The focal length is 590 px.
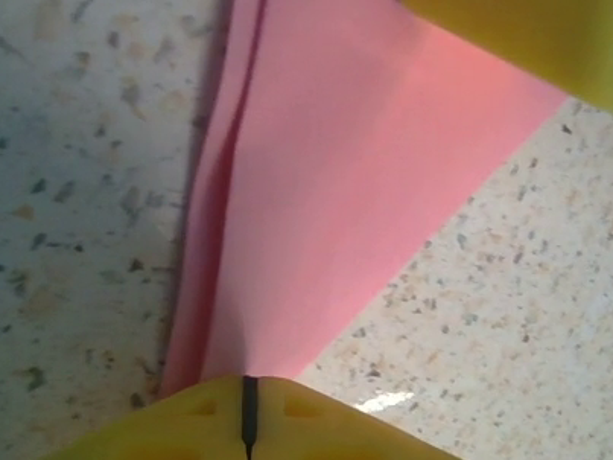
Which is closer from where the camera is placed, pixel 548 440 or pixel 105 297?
pixel 105 297

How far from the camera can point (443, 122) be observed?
0.11 metres

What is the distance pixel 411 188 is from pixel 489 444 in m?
0.09

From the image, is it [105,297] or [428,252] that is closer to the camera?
[105,297]

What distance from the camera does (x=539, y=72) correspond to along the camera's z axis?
74 mm

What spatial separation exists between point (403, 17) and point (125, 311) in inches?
2.50

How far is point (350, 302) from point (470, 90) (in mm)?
45

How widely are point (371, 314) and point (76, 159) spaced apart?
6.7cm

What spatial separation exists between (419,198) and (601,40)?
0.167 feet

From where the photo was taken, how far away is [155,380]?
91 mm

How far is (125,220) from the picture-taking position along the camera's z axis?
0.08 meters

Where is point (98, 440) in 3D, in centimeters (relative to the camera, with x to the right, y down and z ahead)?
(-2.5, 2.5, 7.0)

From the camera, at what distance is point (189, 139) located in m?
0.08

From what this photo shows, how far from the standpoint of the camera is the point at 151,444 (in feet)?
0.23

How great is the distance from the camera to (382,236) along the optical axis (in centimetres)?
11.2

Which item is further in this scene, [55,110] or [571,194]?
[571,194]

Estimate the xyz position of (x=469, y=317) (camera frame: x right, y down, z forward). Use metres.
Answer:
(0.036, 0.020, 0.140)

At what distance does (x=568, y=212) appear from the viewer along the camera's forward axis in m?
0.15

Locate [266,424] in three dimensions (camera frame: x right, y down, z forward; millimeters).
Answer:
(-5, 24, 76)

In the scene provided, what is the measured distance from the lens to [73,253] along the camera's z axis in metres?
0.08

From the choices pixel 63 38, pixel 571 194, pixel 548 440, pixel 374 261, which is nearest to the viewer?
pixel 63 38

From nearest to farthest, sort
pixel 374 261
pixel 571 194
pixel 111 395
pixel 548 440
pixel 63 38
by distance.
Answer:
pixel 63 38, pixel 111 395, pixel 374 261, pixel 571 194, pixel 548 440

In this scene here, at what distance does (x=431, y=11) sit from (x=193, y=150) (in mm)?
40
